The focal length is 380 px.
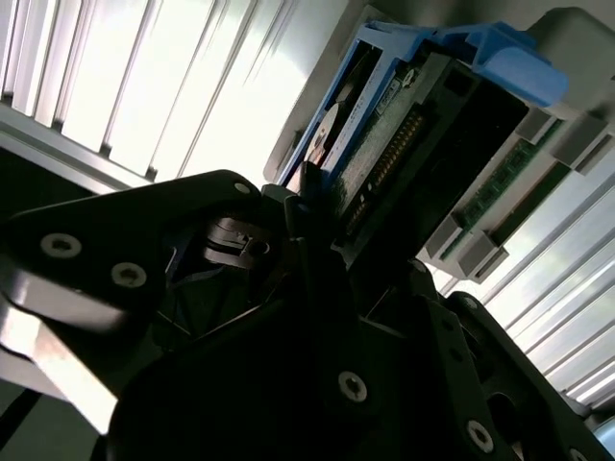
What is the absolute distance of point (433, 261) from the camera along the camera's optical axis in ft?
1.087

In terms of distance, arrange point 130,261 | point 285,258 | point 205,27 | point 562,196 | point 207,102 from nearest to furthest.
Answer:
point 130,261 < point 285,258 < point 205,27 < point 207,102 < point 562,196

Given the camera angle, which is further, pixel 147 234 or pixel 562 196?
pixel 562 196

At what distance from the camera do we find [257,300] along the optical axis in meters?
0.104

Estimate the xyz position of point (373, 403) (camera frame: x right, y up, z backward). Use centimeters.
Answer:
(1.1, -3.0, -6.4)

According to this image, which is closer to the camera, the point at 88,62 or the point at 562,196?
the point at 88,62

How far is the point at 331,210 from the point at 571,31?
3.90 inches

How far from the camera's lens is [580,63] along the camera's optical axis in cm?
12.8

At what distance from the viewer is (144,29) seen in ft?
0.863

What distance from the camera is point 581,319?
0.365 meters

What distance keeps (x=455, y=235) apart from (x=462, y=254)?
0.039m

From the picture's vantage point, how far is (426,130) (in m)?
0.106

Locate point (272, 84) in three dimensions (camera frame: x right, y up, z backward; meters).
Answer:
(-0.025, 0.105, -0.277)

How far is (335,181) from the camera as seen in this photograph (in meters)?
0.149

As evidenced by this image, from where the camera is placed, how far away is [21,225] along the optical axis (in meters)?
0.067

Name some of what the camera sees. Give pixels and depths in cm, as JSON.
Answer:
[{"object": "disk", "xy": [404, 144], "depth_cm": 11.0}]

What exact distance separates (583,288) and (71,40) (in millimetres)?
472

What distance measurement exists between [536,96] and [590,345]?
39.6 centimetres
